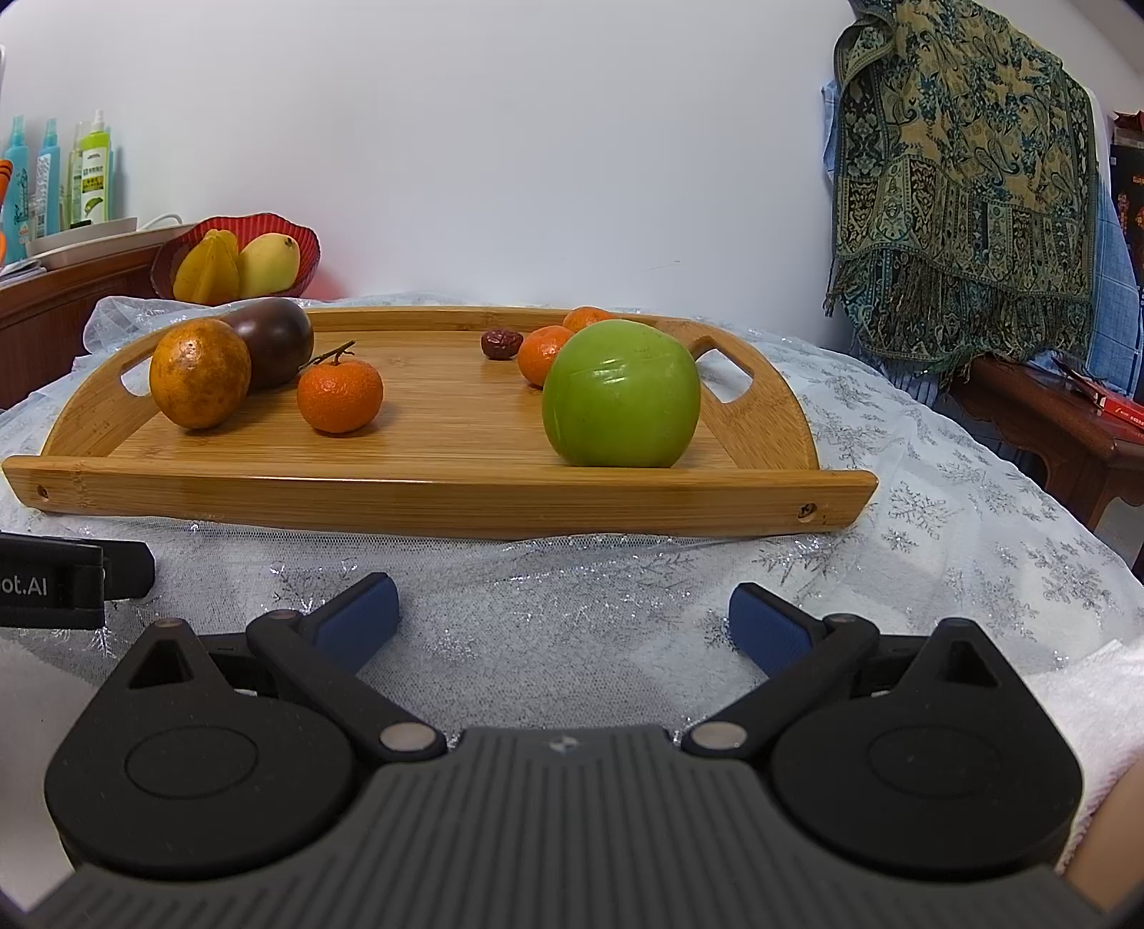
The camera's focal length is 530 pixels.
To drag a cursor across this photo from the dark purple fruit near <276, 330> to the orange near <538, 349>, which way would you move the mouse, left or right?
Right.
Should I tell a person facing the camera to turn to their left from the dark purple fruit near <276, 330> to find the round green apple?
Yes.
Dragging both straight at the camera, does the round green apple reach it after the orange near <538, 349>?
No.
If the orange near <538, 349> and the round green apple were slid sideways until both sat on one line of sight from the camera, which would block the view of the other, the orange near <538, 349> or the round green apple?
The round green apple.
